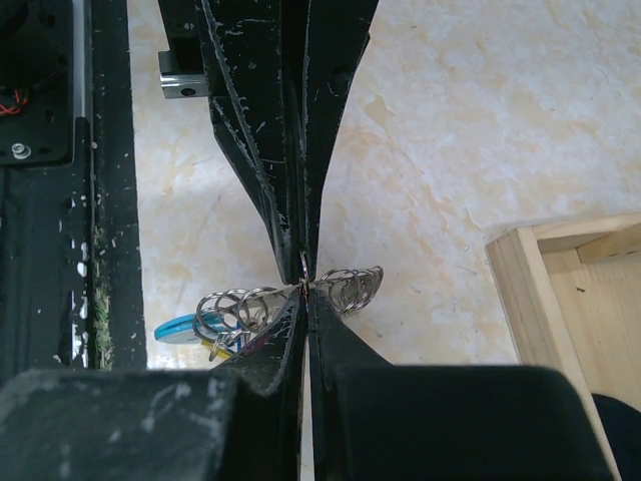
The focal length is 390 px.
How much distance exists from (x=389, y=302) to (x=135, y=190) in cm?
24.6

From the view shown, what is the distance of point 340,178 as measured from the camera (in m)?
0.376

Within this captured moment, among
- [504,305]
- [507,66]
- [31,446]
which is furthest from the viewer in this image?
[507,66]

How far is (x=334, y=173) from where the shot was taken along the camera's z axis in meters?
0.377

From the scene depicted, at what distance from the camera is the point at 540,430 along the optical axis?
0.031 m

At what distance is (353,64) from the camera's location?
11.8 cm

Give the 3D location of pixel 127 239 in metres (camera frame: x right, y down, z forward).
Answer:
(-0.167, -0.003, 0.338)

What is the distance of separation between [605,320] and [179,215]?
1.318 feet

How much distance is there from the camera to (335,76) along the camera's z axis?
119mm

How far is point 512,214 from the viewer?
39.2cm

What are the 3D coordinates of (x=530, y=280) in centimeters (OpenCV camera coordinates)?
(17.1, 3.0, 31.7)

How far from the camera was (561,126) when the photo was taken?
0.440 meters

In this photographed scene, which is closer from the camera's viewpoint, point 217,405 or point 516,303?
point 217,405

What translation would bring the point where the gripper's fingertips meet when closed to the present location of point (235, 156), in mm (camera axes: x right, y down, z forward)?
(-33, -58, 23)

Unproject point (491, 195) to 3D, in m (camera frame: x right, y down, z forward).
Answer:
(0.173, -0.048, 0.395)

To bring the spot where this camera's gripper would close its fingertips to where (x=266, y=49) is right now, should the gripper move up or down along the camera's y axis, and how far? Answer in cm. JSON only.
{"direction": "up", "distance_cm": 7.4}

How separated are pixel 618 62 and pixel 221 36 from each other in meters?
0.583

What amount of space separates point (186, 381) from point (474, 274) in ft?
1.199

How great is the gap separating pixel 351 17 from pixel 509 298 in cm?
30.7

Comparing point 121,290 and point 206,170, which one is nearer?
point 121,290

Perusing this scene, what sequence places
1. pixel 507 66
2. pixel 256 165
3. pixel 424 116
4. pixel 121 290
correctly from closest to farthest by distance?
1. pixel 256 165
2. pixel 121 290
3. pixel 424 116
4. pixel 507 66

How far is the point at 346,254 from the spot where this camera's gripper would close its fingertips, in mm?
206

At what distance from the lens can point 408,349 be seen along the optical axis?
1.090 feet

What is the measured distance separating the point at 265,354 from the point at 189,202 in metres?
0.288

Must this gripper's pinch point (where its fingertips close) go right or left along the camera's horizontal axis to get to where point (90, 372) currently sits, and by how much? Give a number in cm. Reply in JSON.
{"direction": "left", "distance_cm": 1.6}

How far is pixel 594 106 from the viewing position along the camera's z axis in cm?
45.8

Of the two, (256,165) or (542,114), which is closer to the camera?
(256,165)
